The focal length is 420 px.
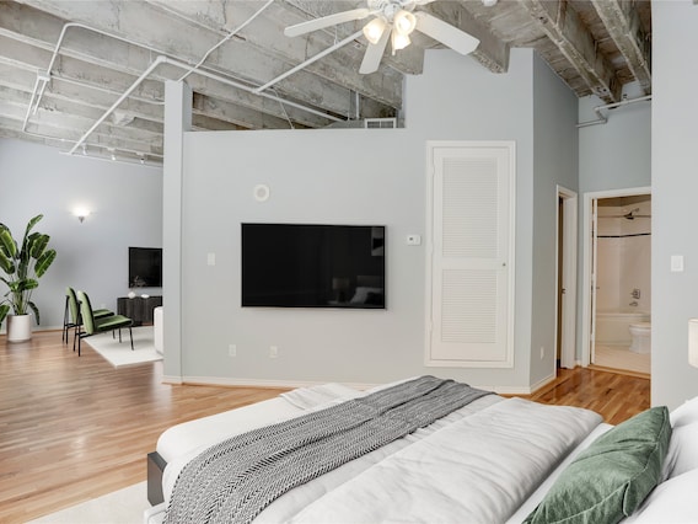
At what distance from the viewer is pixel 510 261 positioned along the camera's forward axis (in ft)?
13.2

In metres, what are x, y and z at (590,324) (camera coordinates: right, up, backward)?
(2.82, -0.73, -5.05)

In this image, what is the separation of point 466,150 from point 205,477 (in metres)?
3.55

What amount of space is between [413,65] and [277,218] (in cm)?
190

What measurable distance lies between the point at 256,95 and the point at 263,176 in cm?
135

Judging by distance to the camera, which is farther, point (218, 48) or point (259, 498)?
point (218, 48)

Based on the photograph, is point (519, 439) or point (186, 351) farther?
point (186, 351)

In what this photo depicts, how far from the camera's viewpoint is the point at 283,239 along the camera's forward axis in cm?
407

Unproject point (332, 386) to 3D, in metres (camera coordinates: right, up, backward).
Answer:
(-0.09, -0.68, -2.30)

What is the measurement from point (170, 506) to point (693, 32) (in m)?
3.94

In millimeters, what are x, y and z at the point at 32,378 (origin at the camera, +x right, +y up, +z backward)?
(-3212, -1178, -4177)

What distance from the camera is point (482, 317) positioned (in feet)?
13.2

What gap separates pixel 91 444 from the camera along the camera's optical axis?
2.73m

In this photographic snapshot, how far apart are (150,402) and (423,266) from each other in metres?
2.72

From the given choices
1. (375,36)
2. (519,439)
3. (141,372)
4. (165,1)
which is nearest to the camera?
(519,439)

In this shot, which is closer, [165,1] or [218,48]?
[165,1]

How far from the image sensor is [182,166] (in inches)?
164

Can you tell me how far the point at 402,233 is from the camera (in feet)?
13.3

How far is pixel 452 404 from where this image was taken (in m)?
1.93

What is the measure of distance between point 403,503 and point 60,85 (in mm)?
5581

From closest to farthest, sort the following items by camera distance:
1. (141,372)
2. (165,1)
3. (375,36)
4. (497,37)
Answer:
(375,36) → (165,1) → (497,37) → (141,372)

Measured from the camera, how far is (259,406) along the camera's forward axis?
202cm

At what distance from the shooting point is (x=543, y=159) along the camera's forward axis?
4.23 meters
